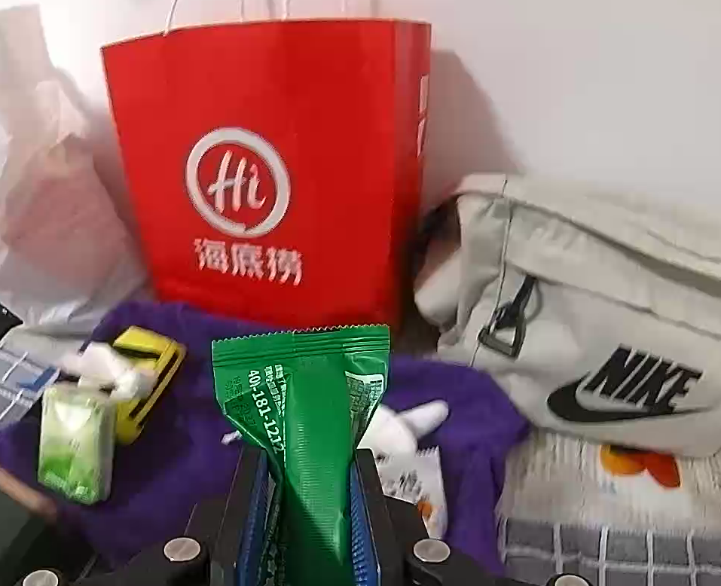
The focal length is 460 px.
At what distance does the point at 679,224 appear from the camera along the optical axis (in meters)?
0.306

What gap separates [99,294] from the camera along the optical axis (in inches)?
15.37

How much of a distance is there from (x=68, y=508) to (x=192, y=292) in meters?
0.220

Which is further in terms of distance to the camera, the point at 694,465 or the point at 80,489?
the point at 694,465

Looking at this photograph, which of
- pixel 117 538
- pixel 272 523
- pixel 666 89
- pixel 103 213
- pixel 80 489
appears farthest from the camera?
pixel 103 213

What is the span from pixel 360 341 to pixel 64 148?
38.2 cm

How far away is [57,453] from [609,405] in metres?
0.391

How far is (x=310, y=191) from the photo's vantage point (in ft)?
1.026

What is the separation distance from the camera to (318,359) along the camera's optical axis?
0.128m

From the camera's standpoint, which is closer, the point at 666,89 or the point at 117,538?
the point at 117,538

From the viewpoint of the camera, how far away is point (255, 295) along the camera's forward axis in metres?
0.374

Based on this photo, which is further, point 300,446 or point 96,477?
point 96,477

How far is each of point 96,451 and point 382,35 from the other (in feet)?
1.033

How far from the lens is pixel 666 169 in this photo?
13.60 inches

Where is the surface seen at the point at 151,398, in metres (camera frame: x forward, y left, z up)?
(0.315, 0.156, -0.077)

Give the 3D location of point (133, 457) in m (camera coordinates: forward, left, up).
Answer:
(0.289, 0.161, -0.116)

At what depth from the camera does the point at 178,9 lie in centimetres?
36.3

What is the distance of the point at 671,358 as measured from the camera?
0.911ft

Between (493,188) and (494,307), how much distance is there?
0.281 feet

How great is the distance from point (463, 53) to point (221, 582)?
0.392m

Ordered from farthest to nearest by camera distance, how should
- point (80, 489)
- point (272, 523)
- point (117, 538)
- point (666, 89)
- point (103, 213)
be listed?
point (103, 213), point (666, 89), point (80, 489), point (117, 538), point (272, 523)

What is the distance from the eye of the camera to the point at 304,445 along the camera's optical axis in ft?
0.365

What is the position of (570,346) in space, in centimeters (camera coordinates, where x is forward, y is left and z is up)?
(30.0, -14.7, -3.3)
